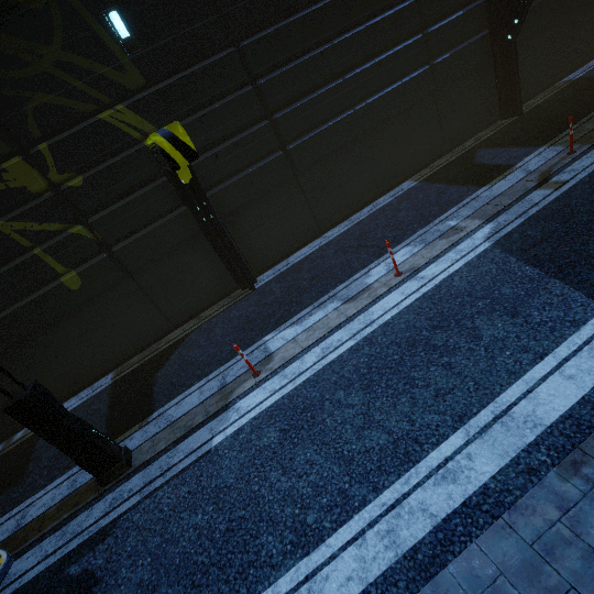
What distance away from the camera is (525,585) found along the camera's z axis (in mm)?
3275

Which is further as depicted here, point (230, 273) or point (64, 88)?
point (230, 273)

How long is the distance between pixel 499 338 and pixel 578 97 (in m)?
12.0

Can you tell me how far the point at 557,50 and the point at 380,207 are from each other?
33.8 feet

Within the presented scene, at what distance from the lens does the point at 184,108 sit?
973cm

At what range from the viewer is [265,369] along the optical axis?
7.86 meters

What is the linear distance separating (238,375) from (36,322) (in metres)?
6.20

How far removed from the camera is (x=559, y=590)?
3144 mm

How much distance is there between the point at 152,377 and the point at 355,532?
729 cm

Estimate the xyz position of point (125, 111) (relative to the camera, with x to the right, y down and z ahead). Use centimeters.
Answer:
(-430, -467, 928)

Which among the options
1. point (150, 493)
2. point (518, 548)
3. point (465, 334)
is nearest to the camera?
point (518, 548)

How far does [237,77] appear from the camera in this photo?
9.95 meters

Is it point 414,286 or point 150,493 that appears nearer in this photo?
point 150,493

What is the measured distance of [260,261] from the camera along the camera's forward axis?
39.9 ft

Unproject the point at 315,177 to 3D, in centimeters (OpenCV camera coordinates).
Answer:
(64, -398, 1194)

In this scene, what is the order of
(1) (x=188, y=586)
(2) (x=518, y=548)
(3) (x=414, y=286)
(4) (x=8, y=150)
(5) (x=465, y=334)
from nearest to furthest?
(2) (x=518, y=548)
(1) (x=188, y=586)
(5) (x=465, y=334)
(3) (x=414, y=286)
(4) (x=8, y=150)

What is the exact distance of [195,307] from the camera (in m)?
11.8

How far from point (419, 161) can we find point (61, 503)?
14605 mm

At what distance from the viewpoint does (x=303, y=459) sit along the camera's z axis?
5.58 m

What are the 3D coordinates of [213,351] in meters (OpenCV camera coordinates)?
(-2.21, 1.48, 9.51)

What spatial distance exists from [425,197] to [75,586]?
12.3 meters

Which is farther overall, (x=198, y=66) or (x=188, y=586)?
(x=198, y=66)

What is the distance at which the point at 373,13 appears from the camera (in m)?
10.8
